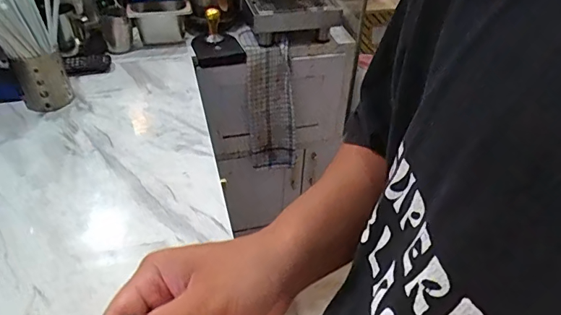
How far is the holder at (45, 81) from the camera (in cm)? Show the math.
Edges: (34, 57), (53, 111)
Real span ≈ 12.2 cm
Span in pixels = sqrt((53 - 34)^2 + (111 - 57)^2) = 57 px
Focal length ≈ 460 px
Distance from the camera = focal length * real span / span in pixels = 460 * 12.2 / 57 = 98.5 cm
